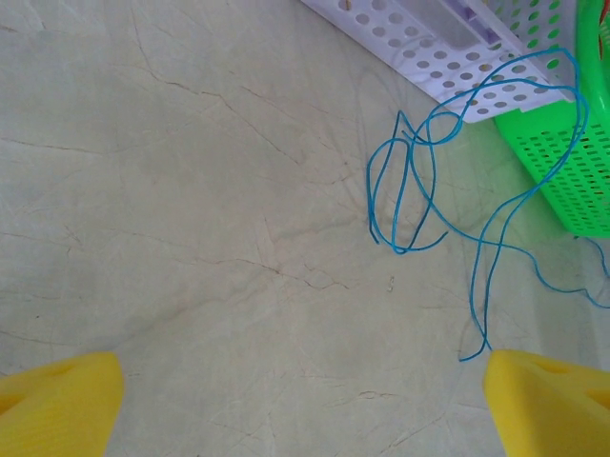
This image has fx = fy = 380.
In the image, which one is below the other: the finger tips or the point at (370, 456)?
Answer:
the point at (370, 456)
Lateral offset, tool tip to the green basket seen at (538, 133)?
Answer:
right by 20.4 centimetres
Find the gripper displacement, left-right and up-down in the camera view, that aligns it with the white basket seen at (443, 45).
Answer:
right by 9.5 centimetres, then up by 7.4 centimetres
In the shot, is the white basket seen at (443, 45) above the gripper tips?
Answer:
yes
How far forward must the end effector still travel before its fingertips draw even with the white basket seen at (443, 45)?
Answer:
20.7 centimetres
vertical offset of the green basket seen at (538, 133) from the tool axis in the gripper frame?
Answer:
up by 0.7 centimetres
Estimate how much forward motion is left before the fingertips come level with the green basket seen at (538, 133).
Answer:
25.2 centimetres
